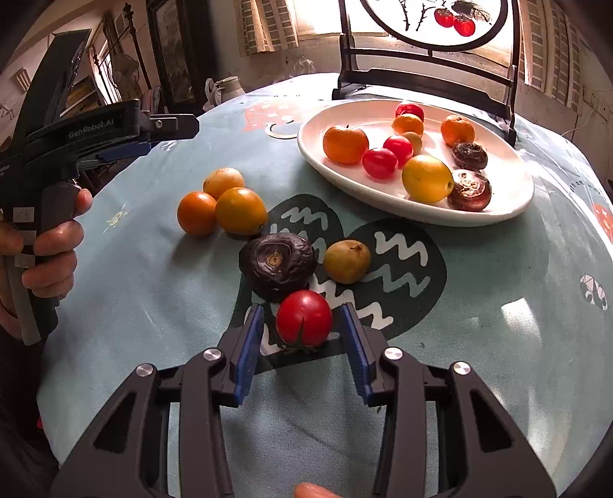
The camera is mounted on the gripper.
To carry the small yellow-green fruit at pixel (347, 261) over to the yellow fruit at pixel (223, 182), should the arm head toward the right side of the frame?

no

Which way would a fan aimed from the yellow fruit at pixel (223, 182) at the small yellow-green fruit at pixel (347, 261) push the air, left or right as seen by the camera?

right

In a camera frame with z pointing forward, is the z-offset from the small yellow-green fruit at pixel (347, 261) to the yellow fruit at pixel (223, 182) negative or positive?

positive

